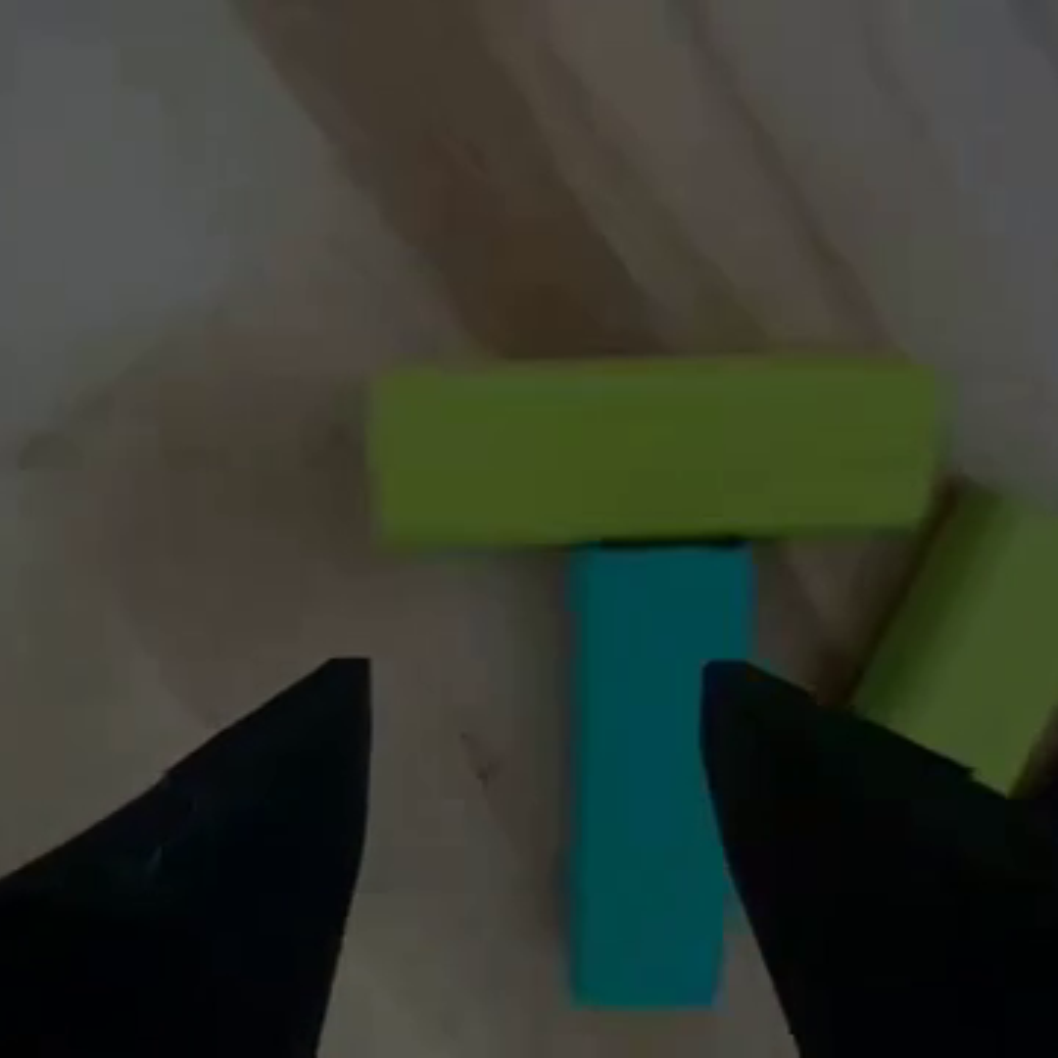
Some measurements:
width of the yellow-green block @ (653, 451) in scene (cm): 2.4
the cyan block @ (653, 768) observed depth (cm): 13.8
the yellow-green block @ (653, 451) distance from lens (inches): 4.9
